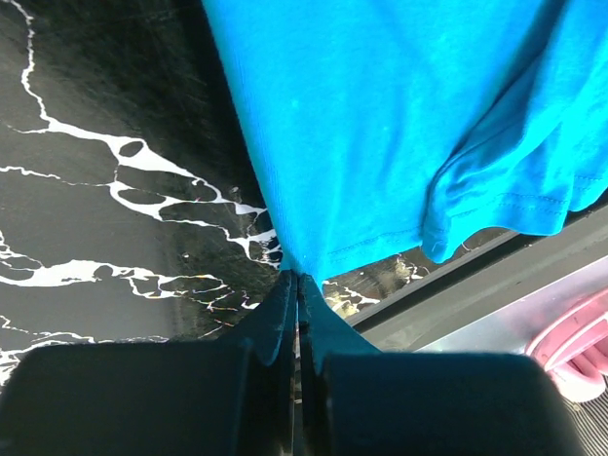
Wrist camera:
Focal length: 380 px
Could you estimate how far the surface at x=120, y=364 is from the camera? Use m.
About 0.032 m.
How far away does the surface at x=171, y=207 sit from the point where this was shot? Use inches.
About 5.2 in.
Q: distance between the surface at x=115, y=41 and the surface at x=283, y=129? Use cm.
About 5.2 cm.
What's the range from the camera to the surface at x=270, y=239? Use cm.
About 16.7 cm.
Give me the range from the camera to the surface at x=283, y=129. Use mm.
About 122 mm.
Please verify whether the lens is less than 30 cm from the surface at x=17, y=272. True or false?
True.
